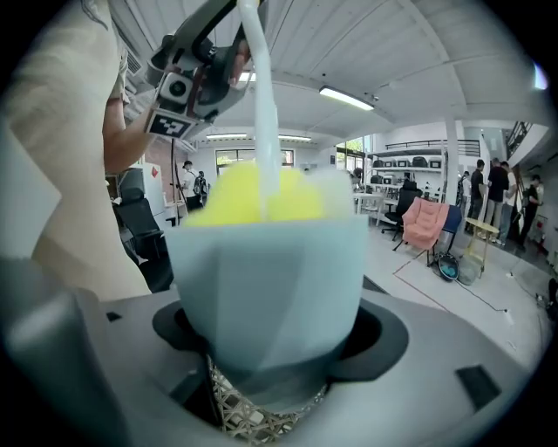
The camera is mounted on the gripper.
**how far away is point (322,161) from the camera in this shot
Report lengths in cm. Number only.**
546.4

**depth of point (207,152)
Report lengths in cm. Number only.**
469.6

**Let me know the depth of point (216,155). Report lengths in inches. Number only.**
192.8

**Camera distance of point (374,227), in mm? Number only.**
2738

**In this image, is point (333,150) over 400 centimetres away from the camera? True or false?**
True.

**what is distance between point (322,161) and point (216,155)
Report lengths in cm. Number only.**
458.1

